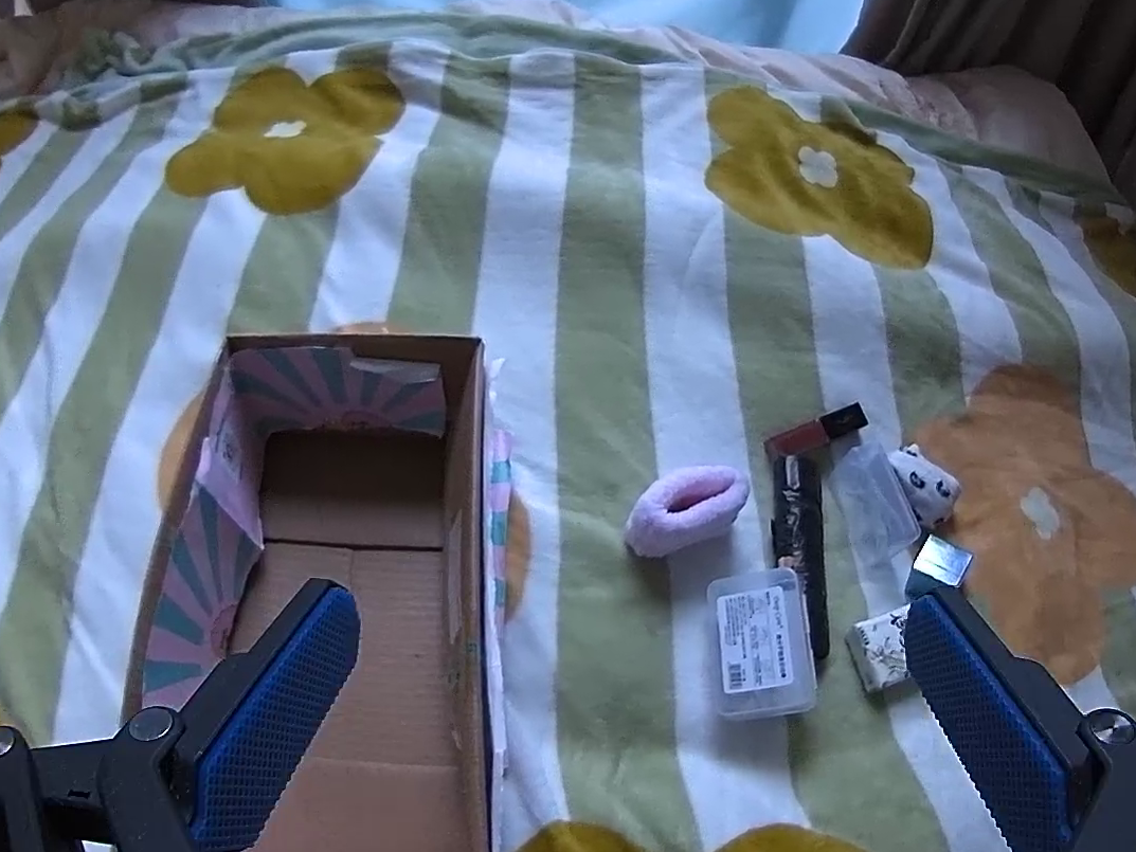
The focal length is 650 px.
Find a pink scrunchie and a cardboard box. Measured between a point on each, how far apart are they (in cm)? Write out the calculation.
Pink scrunchie: pixel (684, 507), depth ~ 40.2 cm
Cardboard box: pixel (330, 455), depth ~ 41.2 cm
Offset across the image ~ 24.1 cm
Depth offset = 41.2 - 40.2 = 1.0 cm
Total distance = sqrt(offset across the image**2 + depth offset**2) = sqrt(24.1**2 + 1.0**2) = 24.1 cm
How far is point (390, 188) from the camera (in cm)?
53.4
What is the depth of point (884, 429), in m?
0.508
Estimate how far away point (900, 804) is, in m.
0.312
